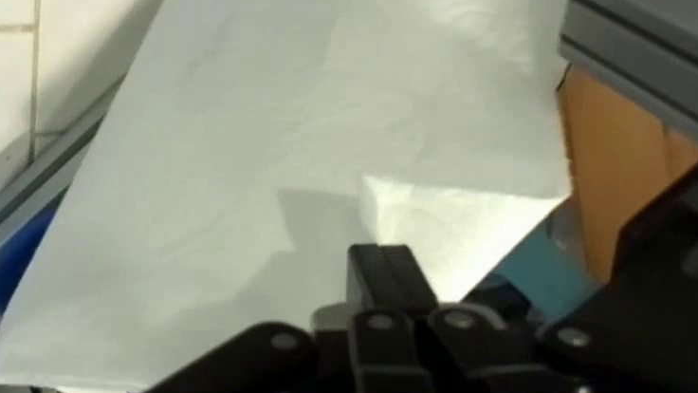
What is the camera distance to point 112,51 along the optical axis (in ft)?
1.282

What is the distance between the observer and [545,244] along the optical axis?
0.292m

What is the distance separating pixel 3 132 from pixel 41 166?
29mm

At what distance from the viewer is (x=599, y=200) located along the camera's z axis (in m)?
0.593

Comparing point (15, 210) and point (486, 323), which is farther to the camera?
point (15, 210)

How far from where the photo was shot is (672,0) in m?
0.292

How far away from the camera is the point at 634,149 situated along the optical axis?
569 mm

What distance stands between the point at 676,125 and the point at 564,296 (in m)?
0.124

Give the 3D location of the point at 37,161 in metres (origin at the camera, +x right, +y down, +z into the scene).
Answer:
(-0.187, -0.021, 0.399)

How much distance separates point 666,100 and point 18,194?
345 mm

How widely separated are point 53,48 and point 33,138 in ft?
0.195

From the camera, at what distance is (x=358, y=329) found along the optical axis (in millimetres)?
126

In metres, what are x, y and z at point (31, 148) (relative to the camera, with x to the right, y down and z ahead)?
(-0.191, -0.029, 0.399)

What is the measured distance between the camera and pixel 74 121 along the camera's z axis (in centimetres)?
40.4

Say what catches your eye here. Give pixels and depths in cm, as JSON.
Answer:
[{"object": "white tiled counter", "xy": [102, 3], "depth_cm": 37.1}]

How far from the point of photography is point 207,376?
0.108m
